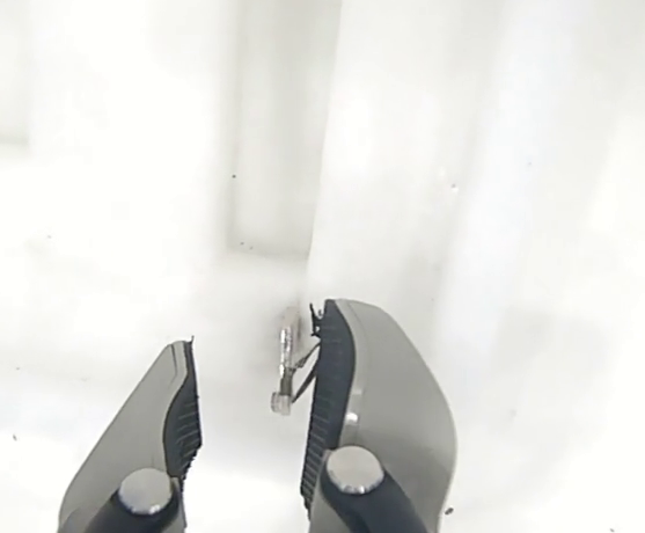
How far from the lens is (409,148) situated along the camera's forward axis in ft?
0.433

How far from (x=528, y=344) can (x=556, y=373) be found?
1.4cm

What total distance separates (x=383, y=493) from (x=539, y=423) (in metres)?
0.122

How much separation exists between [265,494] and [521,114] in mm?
157

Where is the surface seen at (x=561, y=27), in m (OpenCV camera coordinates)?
(0.046, -0.046, 0.119)

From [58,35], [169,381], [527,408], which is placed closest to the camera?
[169,381]

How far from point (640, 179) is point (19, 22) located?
161 mm

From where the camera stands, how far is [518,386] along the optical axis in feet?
0.600

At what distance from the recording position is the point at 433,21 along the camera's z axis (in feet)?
0.396

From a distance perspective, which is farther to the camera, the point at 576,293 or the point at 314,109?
the point at 576,293

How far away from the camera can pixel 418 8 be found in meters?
0.120

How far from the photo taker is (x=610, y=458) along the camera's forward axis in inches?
7.42

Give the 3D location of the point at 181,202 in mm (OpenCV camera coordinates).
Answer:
(-35, -16, 137)

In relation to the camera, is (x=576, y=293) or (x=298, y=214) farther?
(x=576, y=293)

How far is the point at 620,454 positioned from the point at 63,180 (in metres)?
0.193

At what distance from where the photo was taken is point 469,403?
0.185 meters

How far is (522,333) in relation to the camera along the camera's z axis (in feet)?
0.579

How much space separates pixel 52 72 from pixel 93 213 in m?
0.034

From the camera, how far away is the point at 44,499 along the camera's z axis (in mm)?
218

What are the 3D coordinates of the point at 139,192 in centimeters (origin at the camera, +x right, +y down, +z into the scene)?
(-4.6, -1.8, 13.7)

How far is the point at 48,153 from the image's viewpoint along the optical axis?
13.6cm

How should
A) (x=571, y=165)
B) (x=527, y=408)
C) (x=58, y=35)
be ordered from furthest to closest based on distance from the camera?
(x=527, y=408) → (x=571, y=165) → (x=58, y=35)
